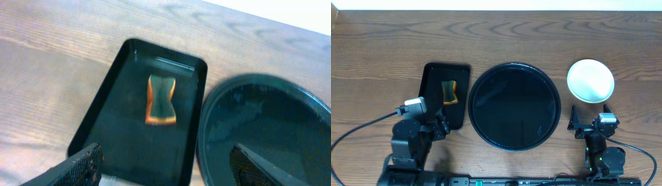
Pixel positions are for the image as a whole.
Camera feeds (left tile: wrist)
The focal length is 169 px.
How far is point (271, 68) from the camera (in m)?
0.447
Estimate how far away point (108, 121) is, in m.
0.311
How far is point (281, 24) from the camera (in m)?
0.551
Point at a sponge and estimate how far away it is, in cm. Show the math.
Position in the image: (161, 100)
Endpoints: (160, 124), (163, 76)
Size in the image = sqrt((163 - 160)^2 + (124 - 76)^2) = 48 px
Physical size ≈ 9.7 cm
Distance = focal length * physical size / size in the image = 169 * 9.7 / 48 = 34.2 cm
